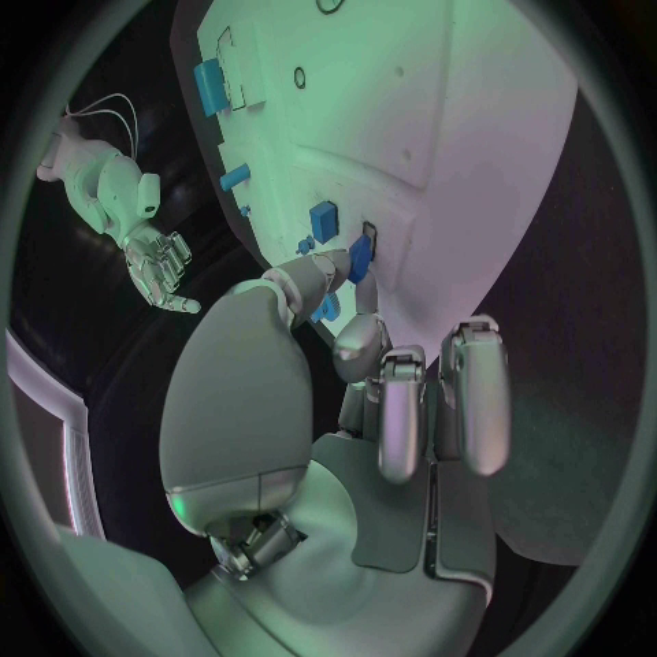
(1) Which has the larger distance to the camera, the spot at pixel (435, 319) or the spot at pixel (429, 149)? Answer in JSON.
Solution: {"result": "spot at pixel (435, 319)"}
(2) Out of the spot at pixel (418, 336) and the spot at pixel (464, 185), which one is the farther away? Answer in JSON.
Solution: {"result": "spot at pixel (418, 336)"}
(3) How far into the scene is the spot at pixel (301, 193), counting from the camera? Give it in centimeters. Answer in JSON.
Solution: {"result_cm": 14.6}
